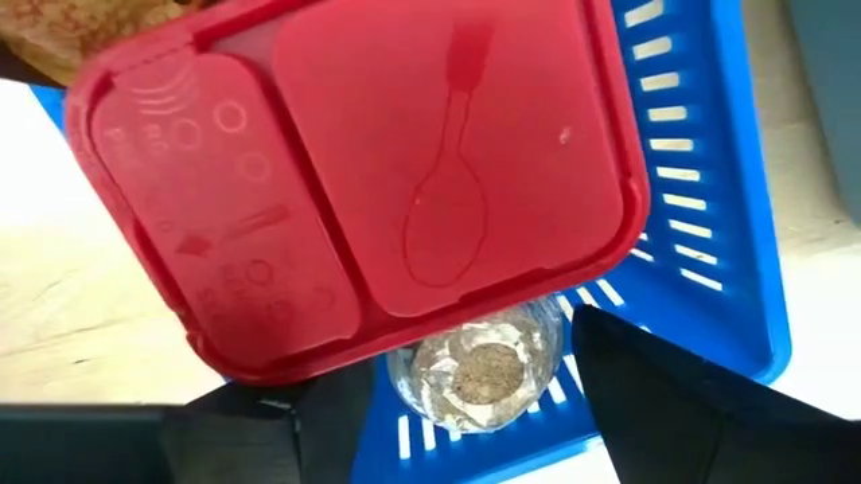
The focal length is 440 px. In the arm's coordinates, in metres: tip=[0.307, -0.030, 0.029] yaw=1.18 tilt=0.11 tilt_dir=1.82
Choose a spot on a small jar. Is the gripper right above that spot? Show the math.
Small jar: at (478, 370)
Spot straight below the gripper: (474, 322)
Error right in the picture ~ -0.004 m
Error up in the picture ~ 0.001 m
Picture right, in the arm's axes = (cos(yaw), sin(yaw)) = (cos(1.18), sin(1.18)) = (0.381, 0.925)
Picture up, in the arm's axes = (-sin(yaw), cos(yaw)) = (-0.925, 0.381)
Move = error right * picture right + error up * picture up = -0.004 * (0.381, 0.925) + 0.001 * (-0.925, 0.381) = (-0.002, -0.003) m
Goal = tip + move = (0.307, -0.030) + (-0.002, -0.003) = (0.305, -0.033) m
Distance to move = sqrt((-0.002)**2 + (-0.003)**2) = 0.004 m
Lined up (within 0.02 m)? 0.004 < 0.02, so yes
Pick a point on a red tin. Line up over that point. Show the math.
Red tin: at (365, 176)
Spot straight below the gripper: (474, 322)
Error right in the picture ~ -0.023 m
Error up in the picture ~ 0.042 m
Picture right, in the arm's axes = (cos(yaw), sin(yaw)) = (cos(1.18), sin(1.18)) = (0.381, 0.925)
Picture up, in the arm's axes = (-sin(yaw), cos(yaw)) = (-0.925, 0.381)
Move = error right * picture right + error up * picture up = -0.023 * (0.381, 0.925) + 0.042 * (-0.925, 0.381) = (-0.048, -0.005) m
Goal = tip + move = (0.307, -0.030) + (-0.048, -0.005) = (0.259, -0.035) m
Distance to move = sqrt((-0.048)**2 + (-0.005)**2) = 0.048 m
Lined up before the move (within 0.02 m)? 0.048 >= 0.02, so no
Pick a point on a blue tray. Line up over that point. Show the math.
Blue tray: at (713, 256)
Spot straight below the gripper: (474, 322)
Error right in the picture ~ 0.051 m
Error up in the picture ~ 0.020 m
Picture right, in the arm's axes = (cos(yaw), sin(yaw)) = (cos(1.18), sin(1.18)) = (0.381, 0.925)
Picture up, in the arm's axes = (-sin(yaw), cos(yaw)) = (-0.925, 0.381)
Move = error right * picture right + error up * picture up = 0.051 * (0.381, 0.925) + 0.020 * (-0.925, 0.381) = (0.001, 0.055) m
Goal = tip + move = (0.307, -0.030) + (0.001, 0.055) = (0.308, 0.025) m
Distance to move = sqrt(0.001**2 + 0.055**2) = 0.055 m
Lined up before the move (within 0.02 m)? 0.055 >= 0.02, so no
